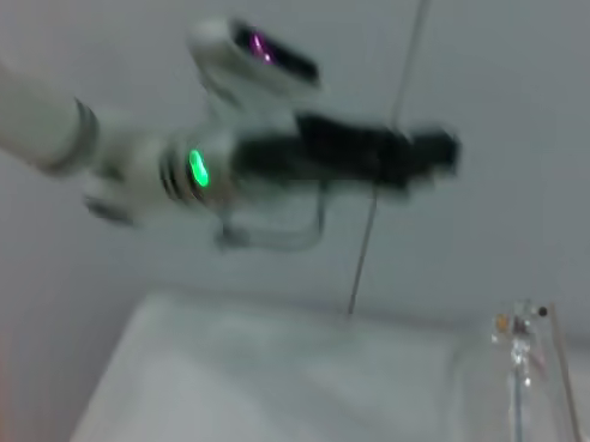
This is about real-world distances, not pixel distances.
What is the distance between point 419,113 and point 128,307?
1.214 ft

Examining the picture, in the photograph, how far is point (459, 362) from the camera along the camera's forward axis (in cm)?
72.5

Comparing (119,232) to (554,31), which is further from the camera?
(119,232)

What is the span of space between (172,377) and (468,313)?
1.099ft

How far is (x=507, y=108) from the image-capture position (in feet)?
2.226

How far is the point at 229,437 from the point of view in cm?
58.0

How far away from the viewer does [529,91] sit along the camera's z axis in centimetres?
67.0

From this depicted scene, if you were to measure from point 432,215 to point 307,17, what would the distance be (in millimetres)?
231

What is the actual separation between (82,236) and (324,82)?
0.964 feet

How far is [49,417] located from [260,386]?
1.164 feet

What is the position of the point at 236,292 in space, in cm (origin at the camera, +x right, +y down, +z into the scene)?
(-6.2, 7.7, 77.8)

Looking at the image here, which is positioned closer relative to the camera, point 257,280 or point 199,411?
point 199,411

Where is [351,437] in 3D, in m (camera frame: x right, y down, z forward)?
(0.047, 0.181, 0.601)

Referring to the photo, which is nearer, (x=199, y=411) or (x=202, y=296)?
(x=199, y=411)

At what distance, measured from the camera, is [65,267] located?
2.520 ft

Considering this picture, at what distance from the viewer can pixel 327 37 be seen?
2.170ft

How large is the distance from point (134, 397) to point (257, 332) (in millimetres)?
151

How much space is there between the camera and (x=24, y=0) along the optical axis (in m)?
0.648

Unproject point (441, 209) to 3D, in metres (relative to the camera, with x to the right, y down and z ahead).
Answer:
(0.148, -0.012, 0.730)

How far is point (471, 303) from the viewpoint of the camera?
2.567ft

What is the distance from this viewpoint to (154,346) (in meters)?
0.673
